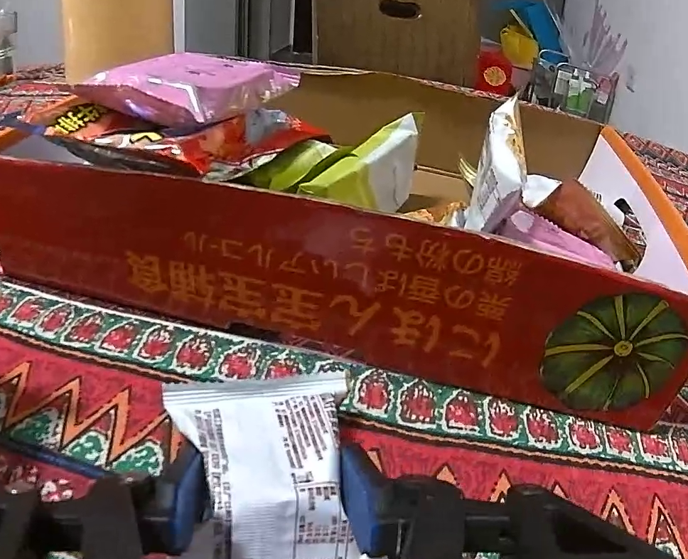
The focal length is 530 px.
The point at column 209, row 253 and the red box at column 273, row 259 are 26 mm apart.
Going straight from the point at column 173, row 296 to the point at column 328, row 337 covers 67 mm.
The point at column 50, row 286 and the point at column 89, row 100 sit about 91 mm from each other.
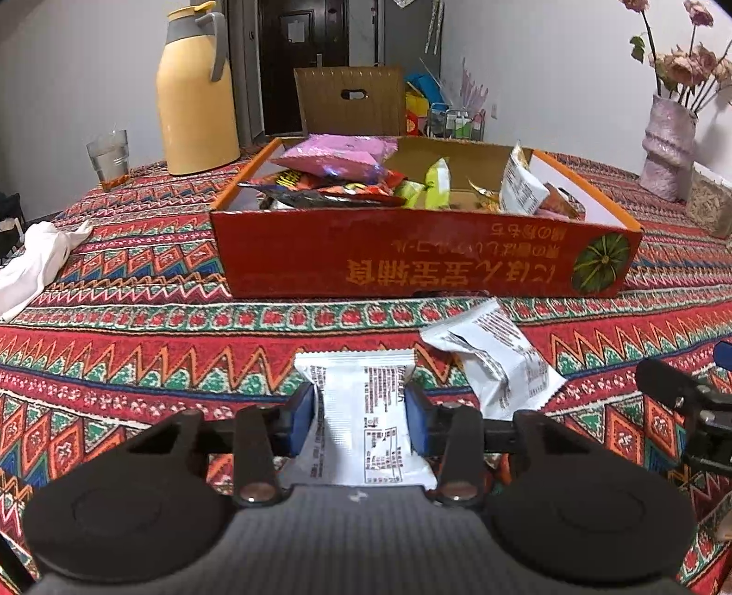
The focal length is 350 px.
The red cardboard box at column 411, row 260 and the yellow thermos jug at column 194, row 98 are 479 mm apart.
Going straight from the pink bag at column 337, row 153 to the white snack packet at column 365, row 404 covers 157 mm.
The point at column 265, row 109 and the point at column 185, row 124 sit about 4417 mm from each other.
